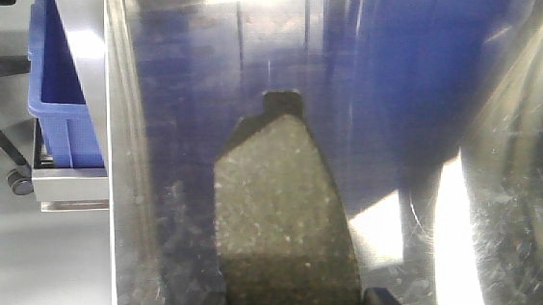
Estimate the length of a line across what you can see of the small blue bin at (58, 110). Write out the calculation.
Physical size ≈ 28.7 cm
Opposite edges: (30, 20), (76, 168)
Size in pixels = √((76 - 30)² + (168 - 20)²) = 155 px
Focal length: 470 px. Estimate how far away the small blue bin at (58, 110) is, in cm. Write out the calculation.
Depth = focal length · physical size / size in pixels = 470 · 28.7 / 155 = 87.0 cm
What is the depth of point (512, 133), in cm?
41.7
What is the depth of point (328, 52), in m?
0.434
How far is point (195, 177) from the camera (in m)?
0.336
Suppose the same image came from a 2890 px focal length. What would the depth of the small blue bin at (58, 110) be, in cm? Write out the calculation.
Depth = focal length · physical size / size in pixels = 2890 · 28.7 / 155 = 535.1 cm
